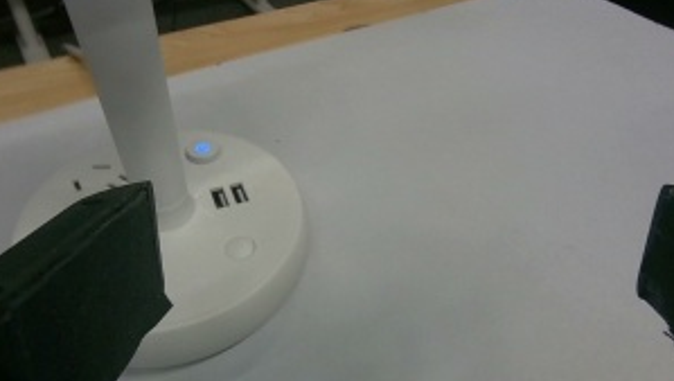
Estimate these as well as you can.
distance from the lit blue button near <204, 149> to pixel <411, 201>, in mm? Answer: ~110 mm
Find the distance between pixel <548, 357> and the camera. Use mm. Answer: ~203 mm
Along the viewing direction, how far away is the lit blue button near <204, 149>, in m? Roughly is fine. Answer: ~0.23 m
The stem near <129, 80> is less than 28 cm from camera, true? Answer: Yes
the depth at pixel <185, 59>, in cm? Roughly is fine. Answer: ~38 cm
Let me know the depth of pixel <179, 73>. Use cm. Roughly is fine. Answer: ~37 cm
